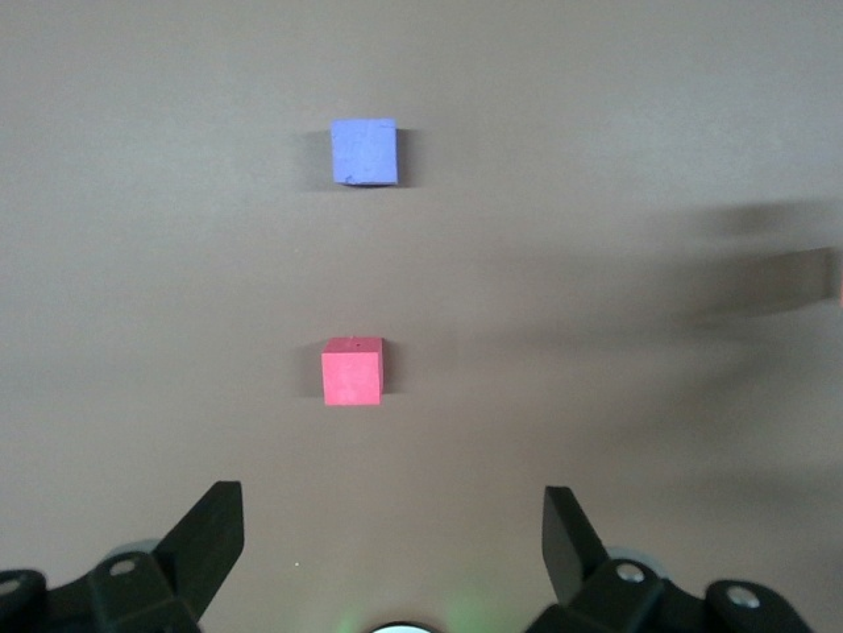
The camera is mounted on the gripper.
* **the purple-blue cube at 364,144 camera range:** 49.0 cm
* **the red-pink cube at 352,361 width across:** 6.3 cm
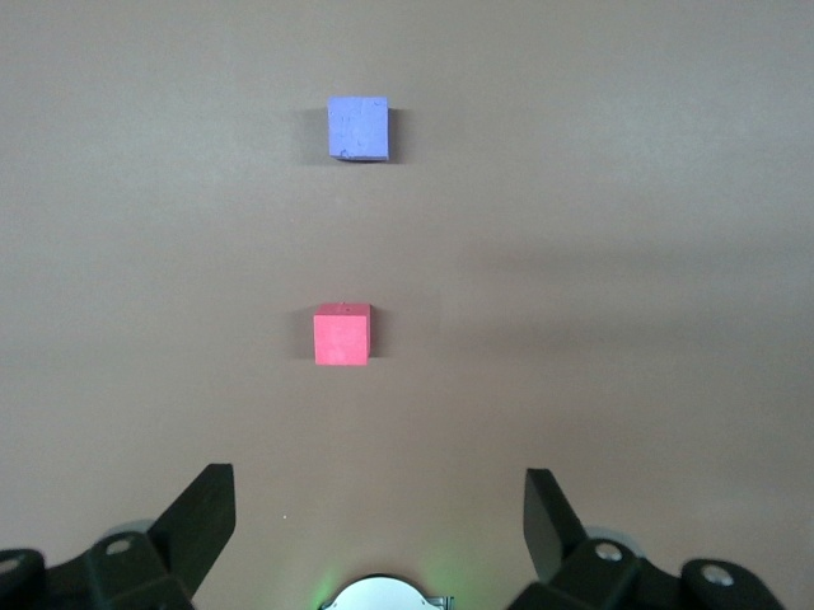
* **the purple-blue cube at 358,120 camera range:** 50.8 cm
